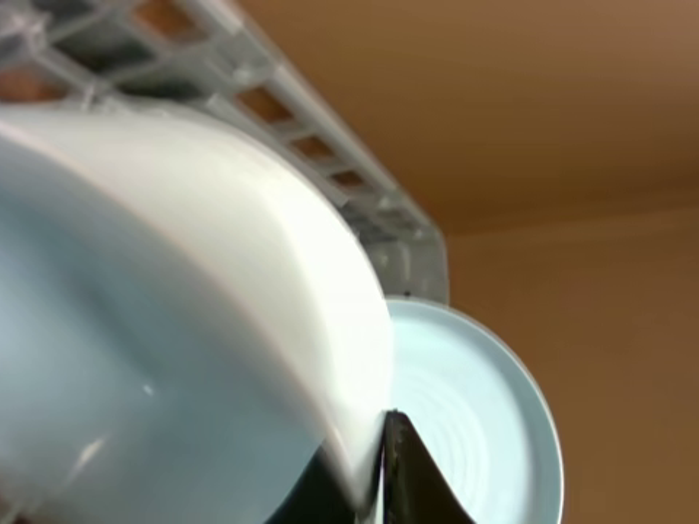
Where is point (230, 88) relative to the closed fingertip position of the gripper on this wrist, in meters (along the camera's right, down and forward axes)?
(-0.064, -0.123, 0.148)

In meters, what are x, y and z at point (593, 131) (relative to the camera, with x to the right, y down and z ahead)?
(0.223, -0.119, 0.421)

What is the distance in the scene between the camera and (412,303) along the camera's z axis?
0.28 metres

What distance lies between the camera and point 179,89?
0.24 metres

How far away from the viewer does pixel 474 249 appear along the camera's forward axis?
25.81 inches

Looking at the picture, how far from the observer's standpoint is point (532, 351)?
0.59 metres

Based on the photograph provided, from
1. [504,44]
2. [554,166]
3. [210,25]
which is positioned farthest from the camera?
[554,166]

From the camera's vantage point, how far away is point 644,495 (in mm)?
500

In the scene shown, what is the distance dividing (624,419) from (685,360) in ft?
0.32

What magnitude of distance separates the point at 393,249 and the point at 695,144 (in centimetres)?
31.0

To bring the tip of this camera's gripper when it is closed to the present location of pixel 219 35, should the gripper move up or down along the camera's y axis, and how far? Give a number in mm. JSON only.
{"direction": "up", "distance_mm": 134}

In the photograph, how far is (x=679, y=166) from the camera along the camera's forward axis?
480 mm

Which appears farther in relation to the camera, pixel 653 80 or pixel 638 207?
pixel 638 207

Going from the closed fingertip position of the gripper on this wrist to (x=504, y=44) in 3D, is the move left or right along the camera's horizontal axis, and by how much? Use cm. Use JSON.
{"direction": "right", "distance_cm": 10.3}

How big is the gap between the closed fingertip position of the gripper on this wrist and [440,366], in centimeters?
19.6

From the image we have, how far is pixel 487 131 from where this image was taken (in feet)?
1.40

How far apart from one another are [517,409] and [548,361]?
34.9 centimetres

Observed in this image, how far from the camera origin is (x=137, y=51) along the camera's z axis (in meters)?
0.21

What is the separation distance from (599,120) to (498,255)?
263 millimetres

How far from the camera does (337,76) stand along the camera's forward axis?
0.36 metres

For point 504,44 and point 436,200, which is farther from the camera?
point 436,200

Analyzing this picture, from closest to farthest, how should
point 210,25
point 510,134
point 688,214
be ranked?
point 210,25, point 510,134, point 688,214

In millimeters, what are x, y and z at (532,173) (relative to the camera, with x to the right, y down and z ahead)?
(197, -95, 501)

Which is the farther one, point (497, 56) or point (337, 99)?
point (337, 99)

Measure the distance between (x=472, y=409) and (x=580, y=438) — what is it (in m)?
0.36

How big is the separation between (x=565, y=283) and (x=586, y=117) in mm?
256

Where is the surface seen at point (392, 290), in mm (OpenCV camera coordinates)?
(46, 30, 501)
